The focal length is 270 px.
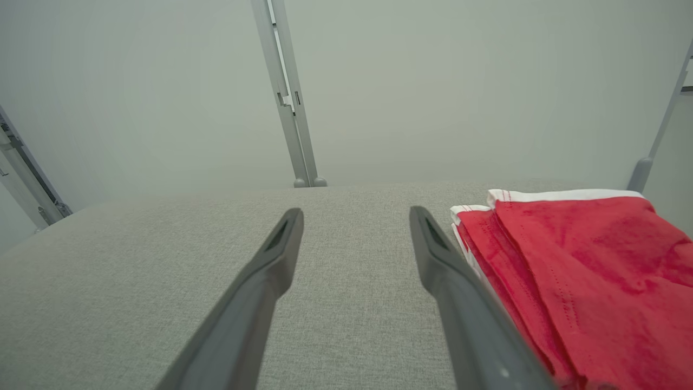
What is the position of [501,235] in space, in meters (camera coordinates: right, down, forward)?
(0.127, 0.034, 0.220)

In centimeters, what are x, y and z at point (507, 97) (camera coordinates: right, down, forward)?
(41.0, -25.0, 67.5)

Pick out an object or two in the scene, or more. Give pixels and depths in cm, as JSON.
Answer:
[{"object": "garment", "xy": [584, 276], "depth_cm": 17.3}]

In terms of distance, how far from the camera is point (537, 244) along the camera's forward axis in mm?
197

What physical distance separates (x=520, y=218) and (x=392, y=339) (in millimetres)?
147

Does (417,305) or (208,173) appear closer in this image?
(417,305)

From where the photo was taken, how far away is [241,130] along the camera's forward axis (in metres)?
0.81

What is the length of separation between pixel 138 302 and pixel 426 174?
71.9 centimetres

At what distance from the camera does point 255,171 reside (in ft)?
2.87

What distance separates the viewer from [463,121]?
71.9 cm

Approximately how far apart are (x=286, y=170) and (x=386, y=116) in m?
0.36

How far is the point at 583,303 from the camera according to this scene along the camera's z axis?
164 mm

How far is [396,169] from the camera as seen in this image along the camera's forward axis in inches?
31.95

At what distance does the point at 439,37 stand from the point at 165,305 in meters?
0.74

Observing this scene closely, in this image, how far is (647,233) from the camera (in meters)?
0.19

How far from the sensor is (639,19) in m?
0.56

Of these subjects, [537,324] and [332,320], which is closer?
[537,324]

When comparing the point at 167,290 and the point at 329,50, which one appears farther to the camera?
the point at 329,50
